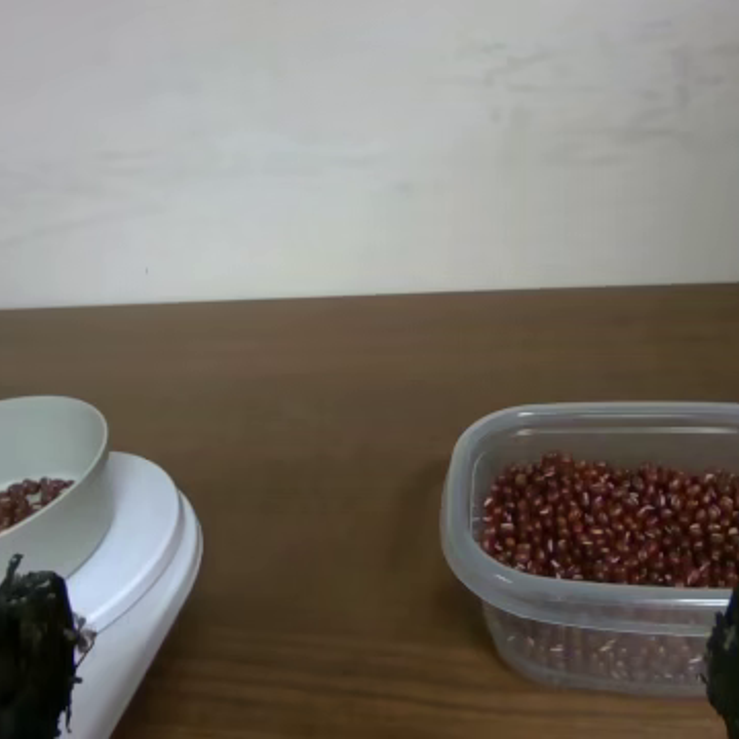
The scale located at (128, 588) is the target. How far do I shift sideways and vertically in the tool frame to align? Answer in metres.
0.121 metres to the left, then 0.136 metres down

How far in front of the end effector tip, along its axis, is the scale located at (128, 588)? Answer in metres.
0.151 metres

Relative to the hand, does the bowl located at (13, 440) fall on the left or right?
Left

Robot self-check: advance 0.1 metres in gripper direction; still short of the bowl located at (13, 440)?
Yes

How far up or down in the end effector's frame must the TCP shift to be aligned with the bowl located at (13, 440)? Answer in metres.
0.105 metres down

